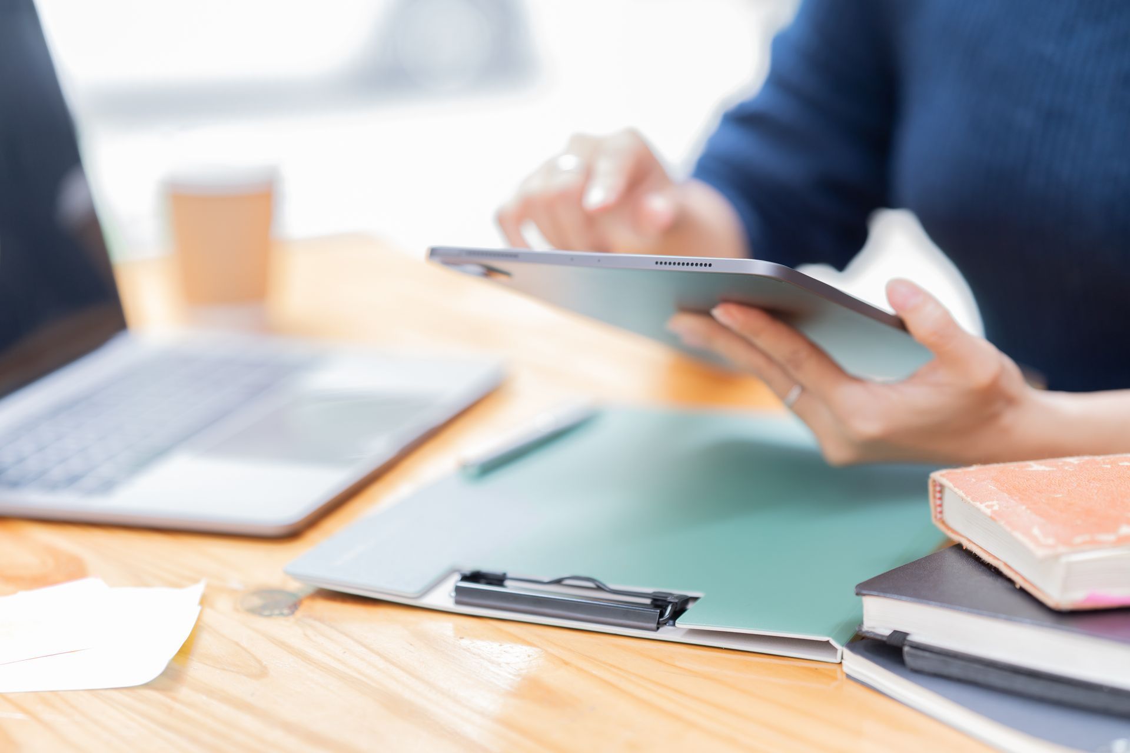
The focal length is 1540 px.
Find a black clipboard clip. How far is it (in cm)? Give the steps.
Position in the image: (570, 599)
Edge pixels: (457, 586), (685, 611)
Apparent size = √((685 − 457)² + (611 − 586)²) = 229 px
Real size ≈ 9.5 cm
Distance = focal length × real size / apparent size = 1540 × 9.5 / 229 = 63.9 cm
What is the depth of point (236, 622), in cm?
65.5
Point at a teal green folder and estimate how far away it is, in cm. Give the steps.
Position in the image: (658, 529)
Edge pixels: (287, 570), (933, 529)
Apparent size = √((933 − 287)² + (570 − 529)²) = 647 px
Real size ≈ 29.7 cm
Distance = focal length × real size / apparent size = 1540 × 29.7 / 647 = 70.7 cm
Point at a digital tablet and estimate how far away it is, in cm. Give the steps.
Position in the image: (700, 292)
Edge pixels: (428, 250), (930, 356)
Apparent size = √((930 − 428)² + (356 − 250)²) = 513 px
Real size ≈ 22.5 cm
Distance = focal length × real size / apparent size = 1540 × 22.5 / 513 = 67.5 cm
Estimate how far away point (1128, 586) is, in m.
0.55
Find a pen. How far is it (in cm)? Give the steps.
Position in the image: (530, 437)
Edge pixels: (464, 472), (592, 404)
Apparent size = √((592 − 464)² + (472 − 404)²) = 145 px
Real size ≈ 7.7 cm
Distance = focal length × real size / apparent size = 1540 × 7.7 / 145 = 81.8 cm
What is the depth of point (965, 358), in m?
0.68
